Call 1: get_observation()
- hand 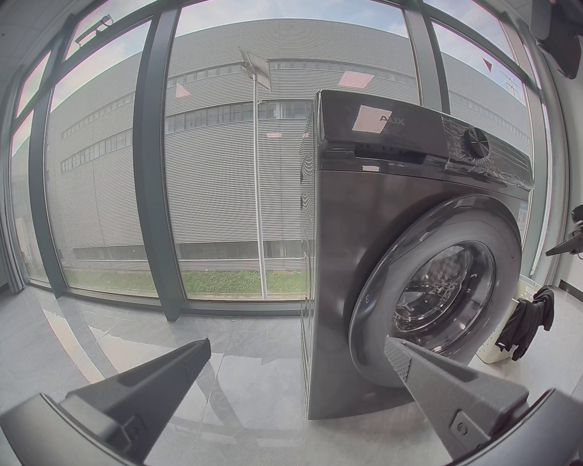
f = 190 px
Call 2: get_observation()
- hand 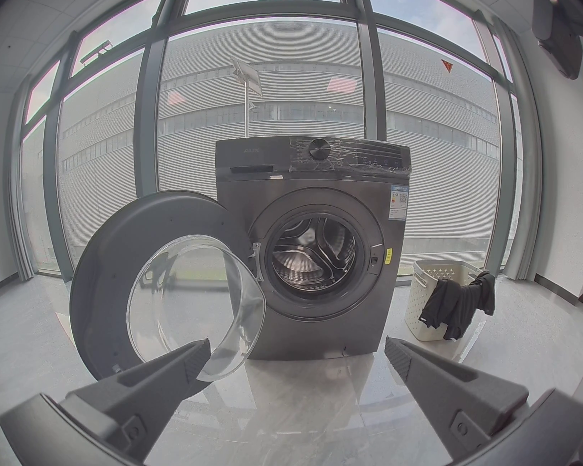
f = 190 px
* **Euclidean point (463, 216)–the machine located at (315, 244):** 149 cm.
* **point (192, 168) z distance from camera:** 111 cm.
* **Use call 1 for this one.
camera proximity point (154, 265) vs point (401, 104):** Point (401, 104).
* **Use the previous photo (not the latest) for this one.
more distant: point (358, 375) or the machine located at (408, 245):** Point (358, 375).
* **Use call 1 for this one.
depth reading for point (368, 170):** 25 cm.
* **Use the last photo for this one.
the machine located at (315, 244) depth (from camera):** 62 cm.
